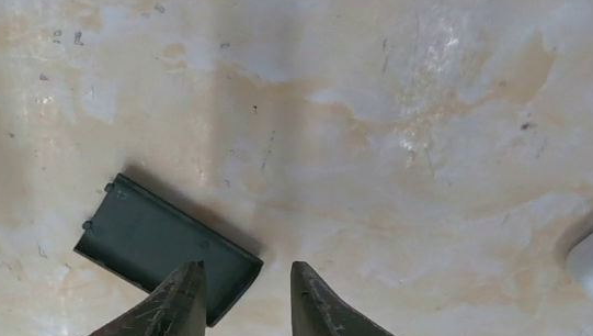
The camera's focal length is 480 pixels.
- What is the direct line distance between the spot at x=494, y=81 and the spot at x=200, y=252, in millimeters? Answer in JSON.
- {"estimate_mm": 114}
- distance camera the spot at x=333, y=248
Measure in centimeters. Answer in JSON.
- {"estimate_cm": 17.8}
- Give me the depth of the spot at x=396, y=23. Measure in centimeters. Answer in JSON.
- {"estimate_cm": 14.6}
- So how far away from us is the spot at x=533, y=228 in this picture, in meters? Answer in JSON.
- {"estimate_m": 0.173}
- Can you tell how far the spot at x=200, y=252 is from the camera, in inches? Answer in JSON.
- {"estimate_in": 6.8}
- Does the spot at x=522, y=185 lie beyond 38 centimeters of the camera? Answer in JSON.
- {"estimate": false}
